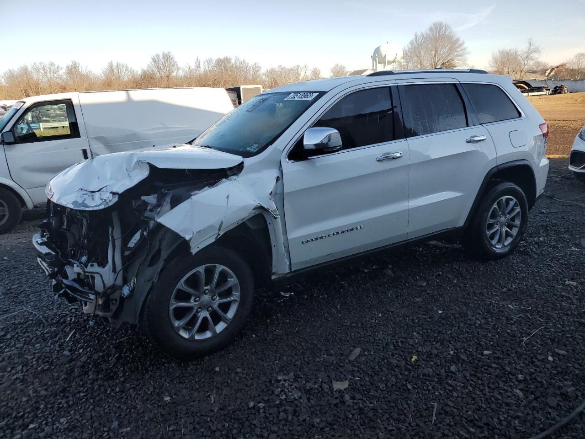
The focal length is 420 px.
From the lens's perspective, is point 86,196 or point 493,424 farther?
point 86,196

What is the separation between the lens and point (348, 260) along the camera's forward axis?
3.66 meters

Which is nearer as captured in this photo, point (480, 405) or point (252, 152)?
point (480, 405)

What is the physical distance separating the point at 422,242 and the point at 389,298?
671 mm

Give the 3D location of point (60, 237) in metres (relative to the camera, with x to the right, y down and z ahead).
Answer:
(-1.83, 0.14, 3.30)

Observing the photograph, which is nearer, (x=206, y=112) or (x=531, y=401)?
(x=531, y=401)

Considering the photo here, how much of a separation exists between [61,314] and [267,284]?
1.98 meters

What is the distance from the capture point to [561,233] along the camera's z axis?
5.27m

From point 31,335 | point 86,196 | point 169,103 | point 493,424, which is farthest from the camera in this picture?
point 169,103

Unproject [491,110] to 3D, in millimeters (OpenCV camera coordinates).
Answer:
(2085, -1135, 4391)

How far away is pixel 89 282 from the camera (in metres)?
2.83

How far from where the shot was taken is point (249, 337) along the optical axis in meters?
3.35

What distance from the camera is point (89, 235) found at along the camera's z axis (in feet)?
9.66

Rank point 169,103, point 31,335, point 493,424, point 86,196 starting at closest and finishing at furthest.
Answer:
1. point 493,424
2. point 86,196
3. point 31,335
4. point 169,103

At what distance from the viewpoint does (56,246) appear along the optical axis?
3275 millimetres

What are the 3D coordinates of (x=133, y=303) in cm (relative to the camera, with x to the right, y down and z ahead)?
(-105, 55, 278)

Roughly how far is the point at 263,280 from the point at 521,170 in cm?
317

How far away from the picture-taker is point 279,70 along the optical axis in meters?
77.4

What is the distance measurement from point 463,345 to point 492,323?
443mm

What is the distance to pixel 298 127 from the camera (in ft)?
11.0

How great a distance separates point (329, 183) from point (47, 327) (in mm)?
2692

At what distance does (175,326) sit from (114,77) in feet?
254

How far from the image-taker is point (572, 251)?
467 cm
